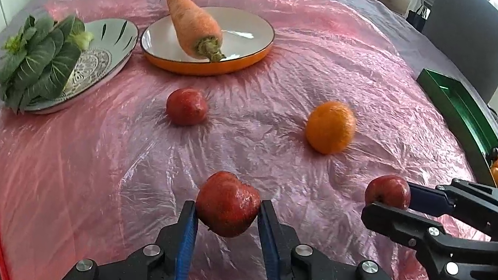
Between the orange at 329,127 and the dull red fruit at 227,209, the tinier object in reality is the dull red fruit.
the depth move for the orange-rimmed plate at 246,54 to reach the dull red fruit at 227,209, relative to the camera, is closer
Moving the dull red fruit at 227,209 over to the patterned plate at 106,61 requires a horizontal shift in the frame to the left.
toward the patterned plate at 106,61, the camera-relative depth direction for the dull red fruit at 227,209: farther
To place the patterned plate at 106,61 at the carrot, the robot would have to move it horizontally to the right in the image.
The orange at 329,127 is placed, relative to the carrot, to the right in this shot.
